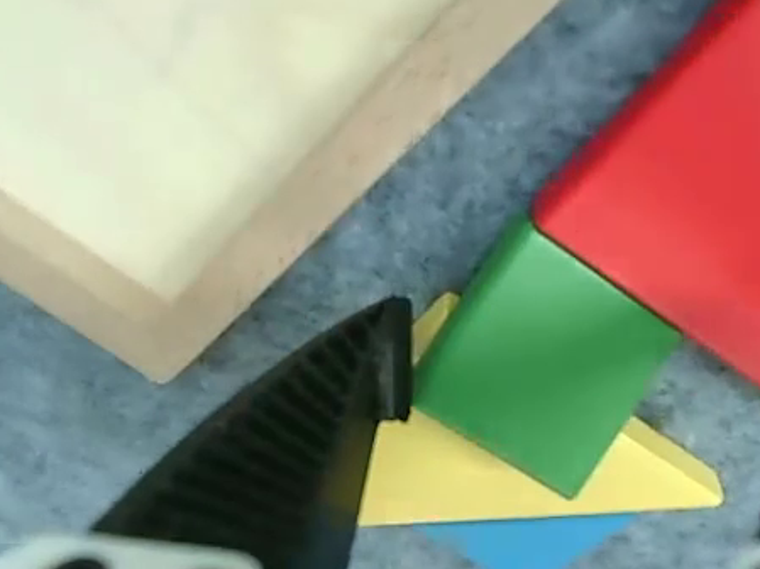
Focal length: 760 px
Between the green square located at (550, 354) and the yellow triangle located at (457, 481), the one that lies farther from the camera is the yellow triangle.
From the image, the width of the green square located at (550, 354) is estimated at 3.4 cm.
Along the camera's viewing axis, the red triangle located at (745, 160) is 11.1 cm out.
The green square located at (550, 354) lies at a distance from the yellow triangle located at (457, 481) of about 3.8 cm.
